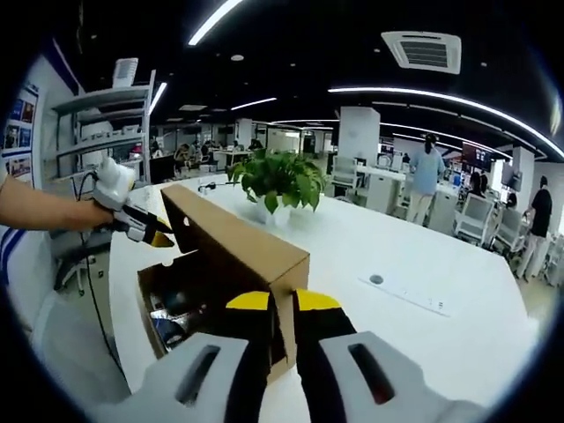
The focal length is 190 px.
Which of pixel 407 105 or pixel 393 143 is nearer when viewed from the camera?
pixel 407 105

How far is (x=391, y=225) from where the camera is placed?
77.9cm

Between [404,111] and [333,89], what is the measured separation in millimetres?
2586

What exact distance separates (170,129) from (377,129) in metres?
6.953

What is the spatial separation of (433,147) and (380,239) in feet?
7.214

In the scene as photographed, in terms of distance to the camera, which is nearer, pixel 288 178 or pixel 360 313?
pixel 360 313

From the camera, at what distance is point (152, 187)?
1001 mm

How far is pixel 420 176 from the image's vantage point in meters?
1.971

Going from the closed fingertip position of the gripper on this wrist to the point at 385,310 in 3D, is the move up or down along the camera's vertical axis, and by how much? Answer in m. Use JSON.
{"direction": "down", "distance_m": 0.176}

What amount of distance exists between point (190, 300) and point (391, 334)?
1.334ft

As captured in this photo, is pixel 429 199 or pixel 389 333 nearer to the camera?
pixel 389 333

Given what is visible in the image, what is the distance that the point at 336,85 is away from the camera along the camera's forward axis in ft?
11.763

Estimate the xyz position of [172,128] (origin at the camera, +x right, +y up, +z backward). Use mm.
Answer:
(-3917, 2840, -5307)

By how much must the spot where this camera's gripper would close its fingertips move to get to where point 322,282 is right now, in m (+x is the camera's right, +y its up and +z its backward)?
(0.090, -0.131, -0.307)

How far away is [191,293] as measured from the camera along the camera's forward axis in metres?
0.313

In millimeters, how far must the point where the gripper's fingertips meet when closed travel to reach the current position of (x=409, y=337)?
341

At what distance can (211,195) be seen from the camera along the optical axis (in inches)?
42.89

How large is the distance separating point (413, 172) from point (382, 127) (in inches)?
172.45

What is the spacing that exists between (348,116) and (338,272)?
568.3cm

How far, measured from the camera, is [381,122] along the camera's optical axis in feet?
17.178

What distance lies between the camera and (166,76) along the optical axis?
2.573m

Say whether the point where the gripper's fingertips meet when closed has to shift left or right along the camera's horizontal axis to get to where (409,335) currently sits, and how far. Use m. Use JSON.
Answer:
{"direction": "right", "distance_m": 0.249}

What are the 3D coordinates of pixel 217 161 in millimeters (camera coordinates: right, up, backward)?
(-2211, 1572, -5869)

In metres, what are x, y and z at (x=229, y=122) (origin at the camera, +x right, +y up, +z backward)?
(-1.925, 3.088, -6.036)

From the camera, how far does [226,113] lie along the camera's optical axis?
19.287ft

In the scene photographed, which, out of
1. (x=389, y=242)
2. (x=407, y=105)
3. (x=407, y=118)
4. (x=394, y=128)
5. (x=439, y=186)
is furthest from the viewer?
(x=394, y=128)

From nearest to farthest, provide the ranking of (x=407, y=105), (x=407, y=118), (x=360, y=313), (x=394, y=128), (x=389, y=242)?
(x=360, y=313) → (x=389, y=242) → (x=407, y=105) → (x=407, y=118) → (x=394, y=128)
